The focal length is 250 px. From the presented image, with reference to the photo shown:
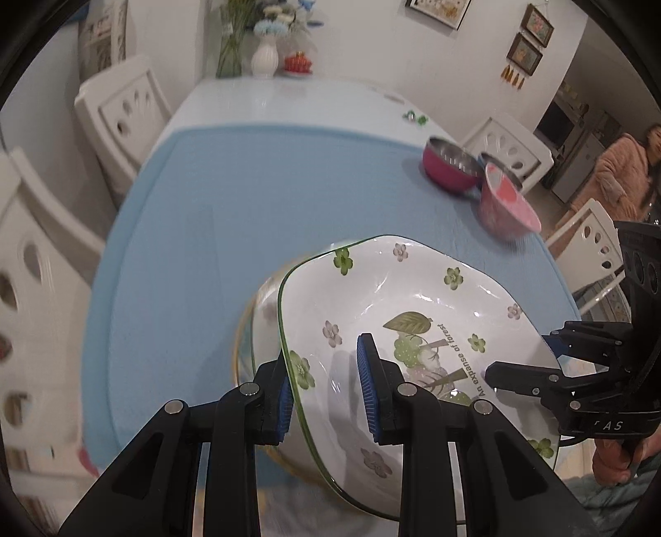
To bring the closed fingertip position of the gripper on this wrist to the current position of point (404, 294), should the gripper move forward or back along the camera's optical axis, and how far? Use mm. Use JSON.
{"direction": "forward", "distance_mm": 38}

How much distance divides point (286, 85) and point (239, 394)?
0.794 metres

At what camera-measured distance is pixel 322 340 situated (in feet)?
0.392

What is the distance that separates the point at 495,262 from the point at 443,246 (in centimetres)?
10.1

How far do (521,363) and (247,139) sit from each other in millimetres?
439

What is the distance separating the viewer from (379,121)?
1.743 ft

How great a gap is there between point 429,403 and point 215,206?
0.890ft

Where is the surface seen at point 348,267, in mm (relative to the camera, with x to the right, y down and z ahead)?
(12, -4, 149)

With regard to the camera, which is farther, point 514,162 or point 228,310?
point 514,162

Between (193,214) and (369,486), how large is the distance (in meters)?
0.279

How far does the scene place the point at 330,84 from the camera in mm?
677

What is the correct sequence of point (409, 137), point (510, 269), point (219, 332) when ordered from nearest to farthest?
1. point (219, 332)
2. point (510, 269)
3. point (409, 137)

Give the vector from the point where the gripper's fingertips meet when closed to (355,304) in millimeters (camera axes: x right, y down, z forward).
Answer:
(17, -18, 17)

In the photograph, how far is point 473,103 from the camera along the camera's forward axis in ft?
2.946

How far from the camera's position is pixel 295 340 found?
0.341ft

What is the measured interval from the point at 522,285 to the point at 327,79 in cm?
89.8

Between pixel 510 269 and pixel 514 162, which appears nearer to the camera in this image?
pixel 510 269

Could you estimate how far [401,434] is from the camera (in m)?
0.064

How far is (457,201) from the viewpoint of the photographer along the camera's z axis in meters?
0.376

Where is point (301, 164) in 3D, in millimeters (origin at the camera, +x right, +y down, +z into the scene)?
(-37, -154, 329)

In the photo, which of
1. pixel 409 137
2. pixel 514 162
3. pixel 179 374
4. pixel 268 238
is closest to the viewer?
pixel 179 374

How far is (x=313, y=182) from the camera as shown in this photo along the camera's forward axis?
0.312 meters

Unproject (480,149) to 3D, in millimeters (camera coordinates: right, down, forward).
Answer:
(602, -495, 779)

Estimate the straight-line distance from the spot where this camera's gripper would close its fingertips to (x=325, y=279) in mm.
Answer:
33

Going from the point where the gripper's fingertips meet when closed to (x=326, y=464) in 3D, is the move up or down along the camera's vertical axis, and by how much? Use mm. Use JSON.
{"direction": "down", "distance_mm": 33}

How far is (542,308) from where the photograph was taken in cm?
28.9
